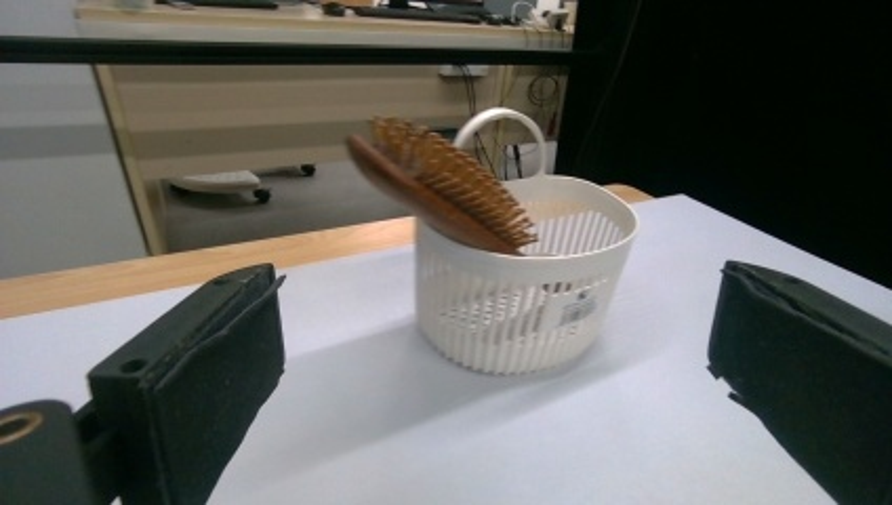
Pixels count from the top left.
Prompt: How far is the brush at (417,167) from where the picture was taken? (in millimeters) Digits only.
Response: 231

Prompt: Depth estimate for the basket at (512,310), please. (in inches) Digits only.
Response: 11

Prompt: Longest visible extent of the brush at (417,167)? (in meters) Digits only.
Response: 0.11

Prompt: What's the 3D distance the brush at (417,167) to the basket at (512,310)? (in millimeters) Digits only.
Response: 107

